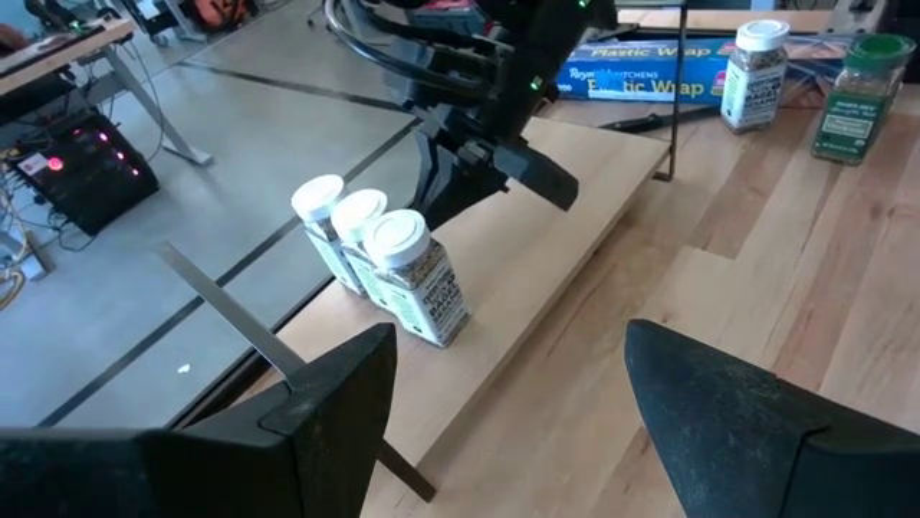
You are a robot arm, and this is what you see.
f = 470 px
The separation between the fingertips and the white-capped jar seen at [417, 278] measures 8.0 in.
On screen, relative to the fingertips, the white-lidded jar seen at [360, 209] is higher.
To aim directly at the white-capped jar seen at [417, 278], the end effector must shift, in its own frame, down.
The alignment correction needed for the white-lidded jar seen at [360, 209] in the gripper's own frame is 3.4 in left and 0.9 in down.
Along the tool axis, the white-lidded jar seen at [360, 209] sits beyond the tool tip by 9.3 in.
